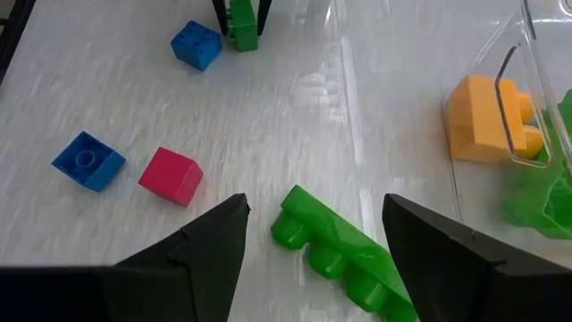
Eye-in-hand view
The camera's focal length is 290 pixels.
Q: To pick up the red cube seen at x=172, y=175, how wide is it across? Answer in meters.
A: 0.038 m
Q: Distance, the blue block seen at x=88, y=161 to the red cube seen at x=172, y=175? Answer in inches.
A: 2.7 in
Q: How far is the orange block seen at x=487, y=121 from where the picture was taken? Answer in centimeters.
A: 22.4 cm
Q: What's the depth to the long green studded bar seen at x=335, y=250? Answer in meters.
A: 0.190 m
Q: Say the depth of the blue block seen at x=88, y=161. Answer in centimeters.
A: 21.1 cm
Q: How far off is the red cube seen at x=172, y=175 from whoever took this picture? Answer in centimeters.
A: 20.1 cm
